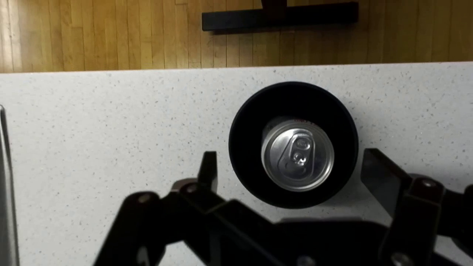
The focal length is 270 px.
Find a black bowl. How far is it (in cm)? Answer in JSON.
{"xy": [293, 99], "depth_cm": 29.1}
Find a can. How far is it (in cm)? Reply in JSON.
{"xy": [298, 153], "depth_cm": 24.1}
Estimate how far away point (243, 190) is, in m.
0.334
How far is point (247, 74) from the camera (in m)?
0.322
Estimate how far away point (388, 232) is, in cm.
8.0
